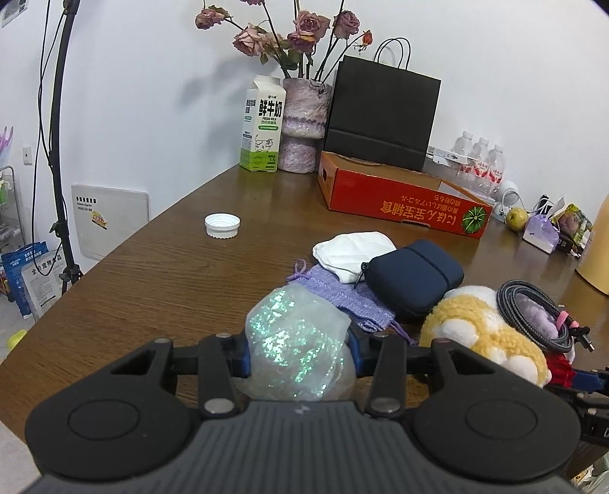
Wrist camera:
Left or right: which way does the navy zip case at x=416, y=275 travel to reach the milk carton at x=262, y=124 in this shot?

Left

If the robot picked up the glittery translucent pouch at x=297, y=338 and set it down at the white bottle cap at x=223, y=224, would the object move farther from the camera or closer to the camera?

Farther

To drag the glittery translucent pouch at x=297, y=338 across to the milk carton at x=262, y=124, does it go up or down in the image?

Up

